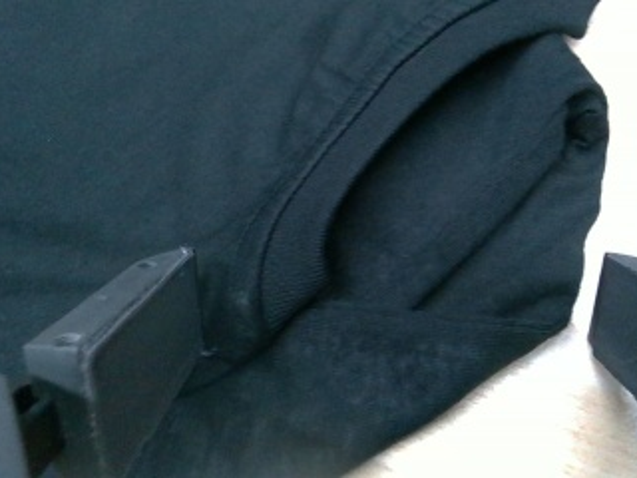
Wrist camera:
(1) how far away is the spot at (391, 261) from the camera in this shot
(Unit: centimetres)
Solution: 9.8 centimetres
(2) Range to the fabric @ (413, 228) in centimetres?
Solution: 10.0 centimetres
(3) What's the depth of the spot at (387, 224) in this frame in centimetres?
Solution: 10.2 centimetres
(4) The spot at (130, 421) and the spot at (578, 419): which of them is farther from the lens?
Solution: The spot at (578, 419)
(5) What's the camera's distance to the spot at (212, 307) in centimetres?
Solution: 10.2 centimetres
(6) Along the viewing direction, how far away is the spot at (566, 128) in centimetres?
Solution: 10.5 centimetres
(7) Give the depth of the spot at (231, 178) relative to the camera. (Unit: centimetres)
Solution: 11.8 centimetres
